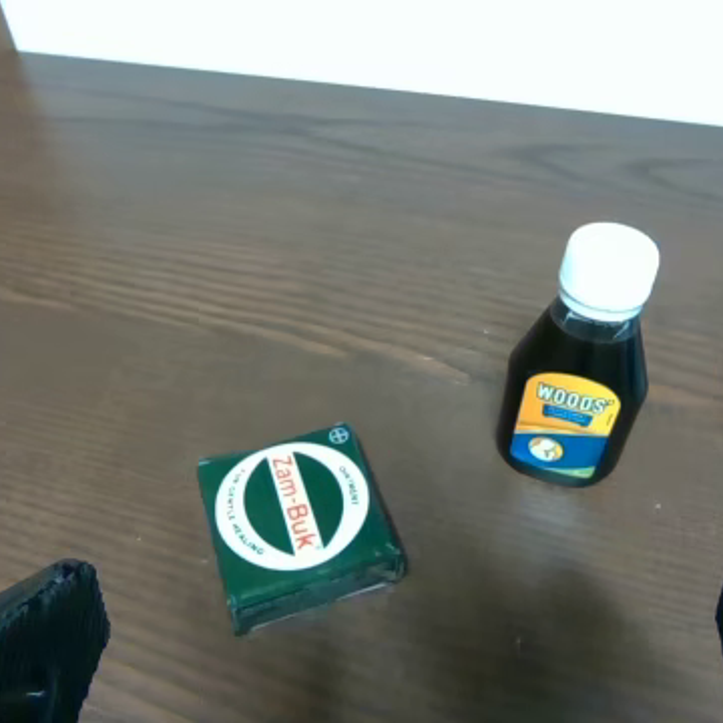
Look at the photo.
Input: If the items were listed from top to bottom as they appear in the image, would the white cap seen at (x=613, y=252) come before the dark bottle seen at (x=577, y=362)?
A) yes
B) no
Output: A)
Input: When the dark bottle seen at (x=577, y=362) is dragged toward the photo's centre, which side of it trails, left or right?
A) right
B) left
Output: A)
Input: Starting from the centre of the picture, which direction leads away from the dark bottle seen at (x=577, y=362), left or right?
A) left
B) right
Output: A)
